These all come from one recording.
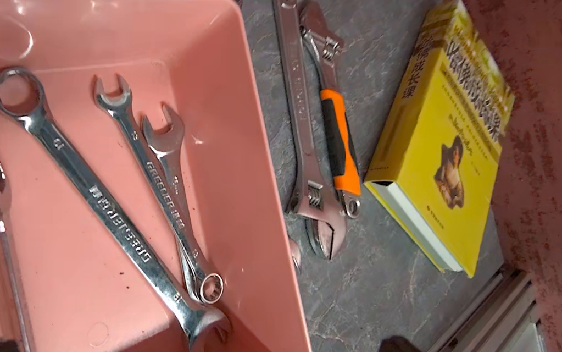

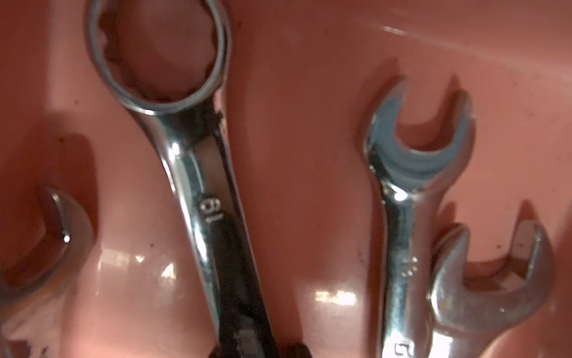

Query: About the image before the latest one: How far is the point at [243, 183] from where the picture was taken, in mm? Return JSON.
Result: {"result_mm": 240}
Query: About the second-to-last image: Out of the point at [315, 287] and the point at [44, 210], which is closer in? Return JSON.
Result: {"result": "point at [44, 210]"}
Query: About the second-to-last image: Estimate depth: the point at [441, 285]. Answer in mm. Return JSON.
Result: {"result_mm": 519}
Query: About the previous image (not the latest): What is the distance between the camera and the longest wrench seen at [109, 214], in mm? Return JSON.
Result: {"result_mm": 223}
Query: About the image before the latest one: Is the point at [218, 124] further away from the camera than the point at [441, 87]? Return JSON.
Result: {"result": false}
